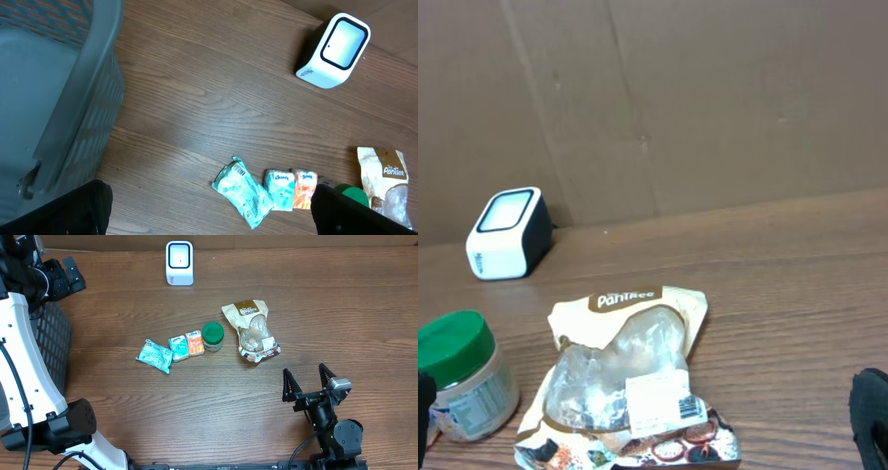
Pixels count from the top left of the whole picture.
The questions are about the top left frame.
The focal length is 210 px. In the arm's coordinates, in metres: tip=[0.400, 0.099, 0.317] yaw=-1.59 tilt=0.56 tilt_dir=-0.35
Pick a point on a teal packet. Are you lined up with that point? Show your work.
Teal packet: at (243, 191)
Spot straight below the gripper: (175, 145)
Gap right in the picture ≈ 0.129 m
Gap up in the picture ≈ -0.085 m
Picture right, in the arm's axes = (cos(yaw), sin(yaw)) = (cos(-1.59), sin(-1.59)) = (-0.019, -1.000)
Picture up, in the arm's axes = (-sin(yaw), cos(yaw)) = (1.000, -0.019)
Move = gap right × picture right + gap up × picture up = 0.129 × (-0.019, -1.000) + (-0.085) × (1.000, -0.019) = (-0.087, -0.127) m
New position = tip + move = (0.400, 0.099) + (-0.087, -0.127) = (0.313, -0.028) m
Distance to move = √((-0.087)² + (-0.127)²) = 0.154 m
Lined up (within 0.02 m)? 0.154 ≥ 0.02, so no
